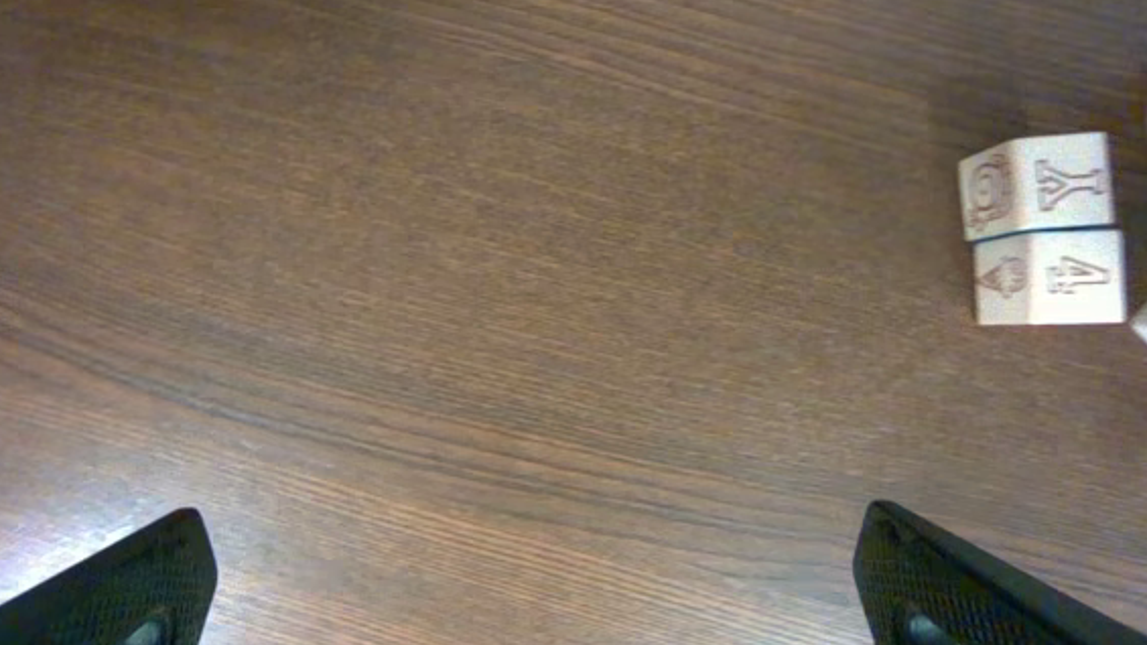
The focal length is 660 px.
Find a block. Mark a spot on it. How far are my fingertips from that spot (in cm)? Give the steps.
Where the fingertips would meet: at (533, 542), depth ≈ 9.5 cm
Block: at (1050, 274), depth ≈ 21.2 cm
Ahead = object depth - fingertip depth = 21.2 - 9.5 = 11.7 cm
Right of the fingertips ≈ 16.7 cm
Down from the fingertips ≈ -4.5 cm
Total distance = sqrt(ahead^2 + right^2 + down^2) = sqrt(11.7^2 + 16.7^2 + (-4.5)^2) = 20.9 cm
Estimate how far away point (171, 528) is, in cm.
8.4
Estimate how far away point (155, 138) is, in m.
0.262
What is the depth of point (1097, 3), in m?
0.244
